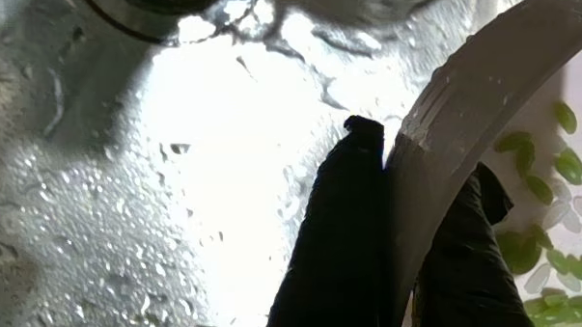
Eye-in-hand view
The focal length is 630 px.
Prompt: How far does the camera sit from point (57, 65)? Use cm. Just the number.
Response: 39

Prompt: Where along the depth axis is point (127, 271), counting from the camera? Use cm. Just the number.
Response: 44

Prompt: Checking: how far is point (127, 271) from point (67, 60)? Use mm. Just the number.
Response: 148

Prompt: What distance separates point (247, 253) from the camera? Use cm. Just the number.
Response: 45

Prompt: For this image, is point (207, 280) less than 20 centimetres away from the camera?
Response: nope

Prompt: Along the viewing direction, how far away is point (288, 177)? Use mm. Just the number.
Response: 433

